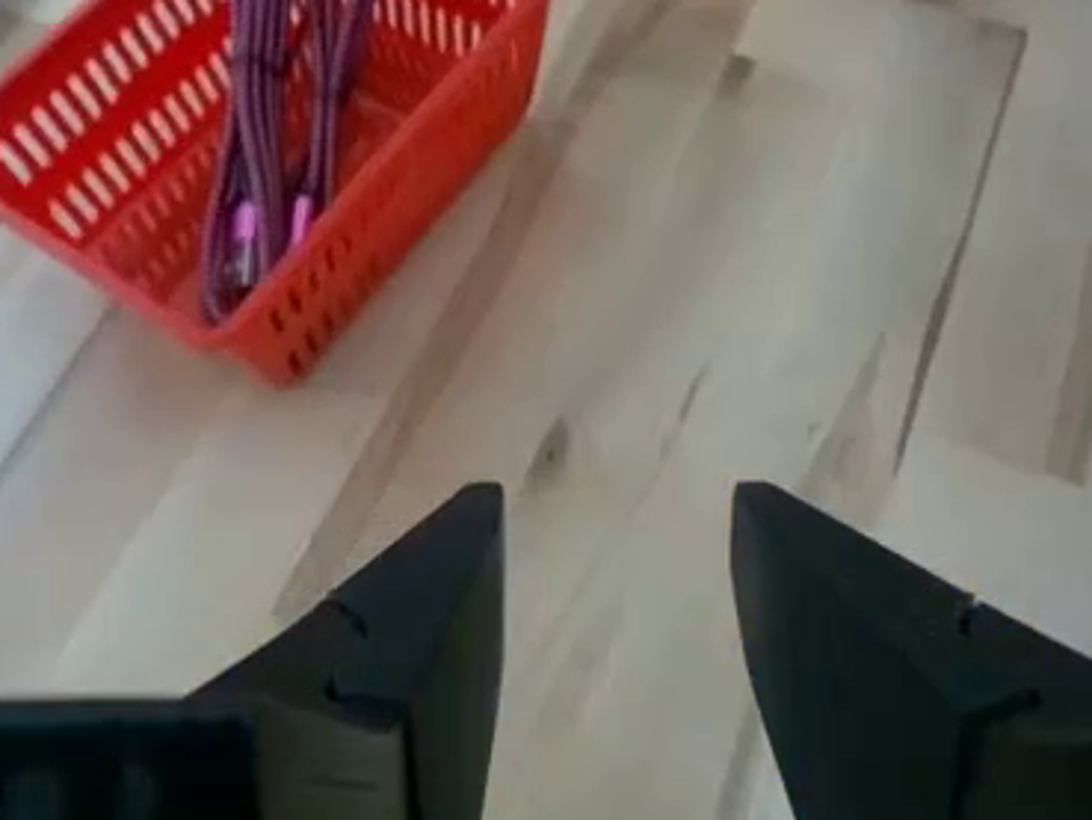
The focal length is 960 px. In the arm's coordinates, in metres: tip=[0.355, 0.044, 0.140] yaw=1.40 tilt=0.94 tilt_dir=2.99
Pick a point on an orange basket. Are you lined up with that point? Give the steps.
Orange basket: at (81, 152)
Spot straight below the gripper: (601, 756)
Error right in the picture: about -0.147 m
Error up in the picture: about 0.162 m
Picture right, in the arm's axes = (cos(yaw), sin(yaw)) = (cos(1.40), sin(1.40)) = (0.170, 0.985)
Picture up, in the arm's axes = (-sin(yaw), cos(yaw)) = (-0.985, 0.170)
Move = error right * picture right + error up * picture up = -0.147 * (0.170, 0.985) + 0.162 * (-0.985, 0.170) = (-0.185, -0.117) m
Target = tip + move = (0.355, 0.044) + (-0.185, -0.117) = (0.170, -0.073) m
Length of the move = sqrt((-0.185)^2 + (-0.117)^2) = 0.219 m
Lined up (within 0.02 m)? 0.219 >= 0.02, so no
